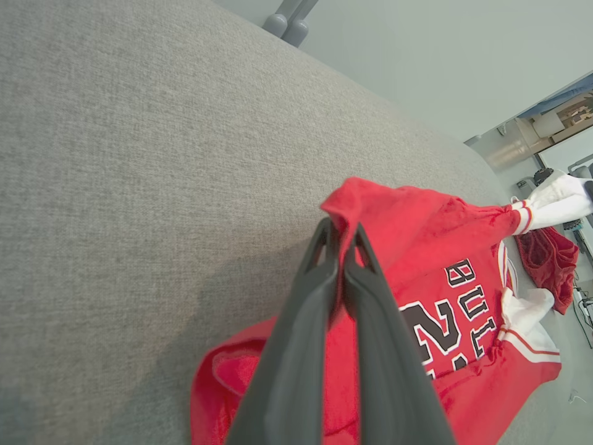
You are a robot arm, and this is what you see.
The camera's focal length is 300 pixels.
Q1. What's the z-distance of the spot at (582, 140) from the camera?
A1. 213.4 cm

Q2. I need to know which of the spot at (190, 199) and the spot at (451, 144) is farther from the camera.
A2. the spot at (451, 144)

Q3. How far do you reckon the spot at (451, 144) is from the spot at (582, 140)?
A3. 271.4 cm

